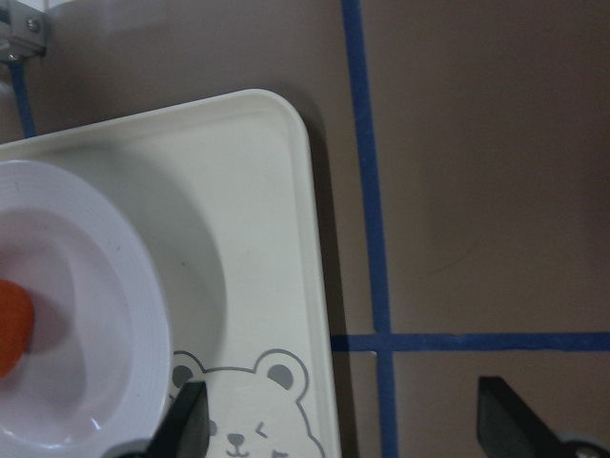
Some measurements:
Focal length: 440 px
How far ahead, along the approach direction, is the orange near [15, 302] from the gripper fingers? I need it in centimeters.
Answer:
14.8 centimeters.
Looking at the image, does the orange near [15, 302] sit to the right of the end effector? Reply YES or NO.
Answer:
NO.
